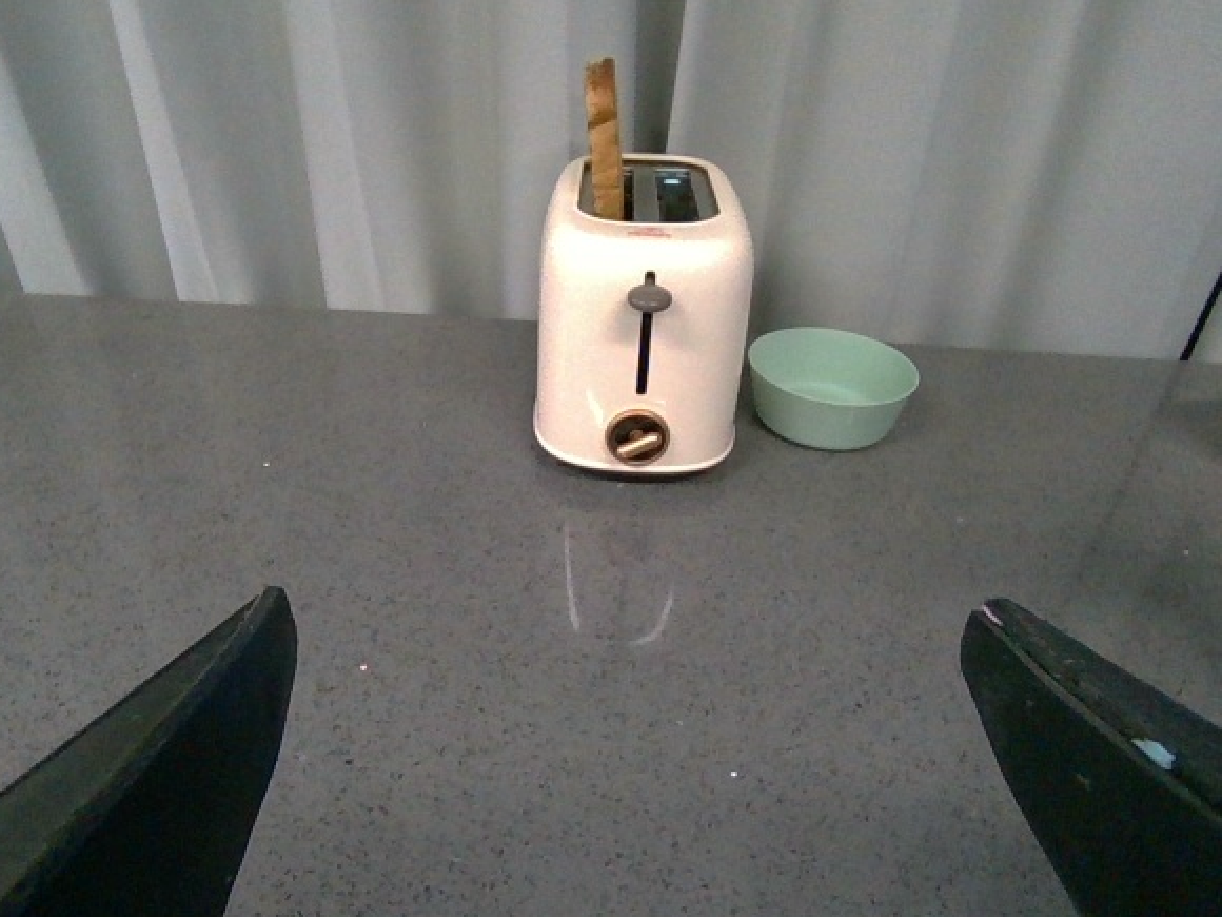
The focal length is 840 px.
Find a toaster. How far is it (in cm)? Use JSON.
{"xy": [643, 291], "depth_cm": 46.2}
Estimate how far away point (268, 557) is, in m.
0.489
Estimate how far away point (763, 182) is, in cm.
70.5
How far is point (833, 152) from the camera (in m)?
0.674
